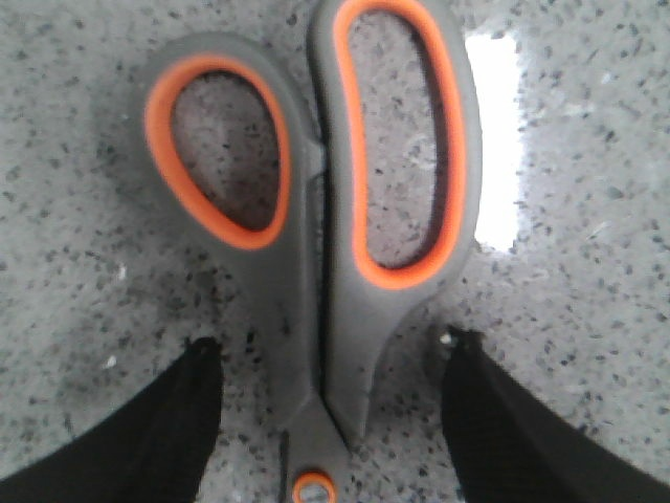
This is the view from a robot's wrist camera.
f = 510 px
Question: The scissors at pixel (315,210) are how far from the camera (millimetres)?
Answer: I'd estimate 122 mm.

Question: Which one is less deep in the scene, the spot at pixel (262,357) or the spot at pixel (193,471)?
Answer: The spot at pixel (193,471).

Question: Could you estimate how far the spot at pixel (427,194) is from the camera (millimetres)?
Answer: About 125 mm from the camera.

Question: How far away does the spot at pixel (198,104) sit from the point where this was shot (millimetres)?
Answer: That's 125 mm.

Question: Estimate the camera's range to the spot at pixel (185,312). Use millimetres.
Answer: I'd say 133 mm.

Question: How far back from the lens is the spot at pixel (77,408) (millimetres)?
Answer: Its depth is about 138 mm.

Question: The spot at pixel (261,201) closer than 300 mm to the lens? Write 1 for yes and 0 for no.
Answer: 1

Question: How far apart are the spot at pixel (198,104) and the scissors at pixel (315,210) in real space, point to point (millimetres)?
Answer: That's roughly 38 mm.

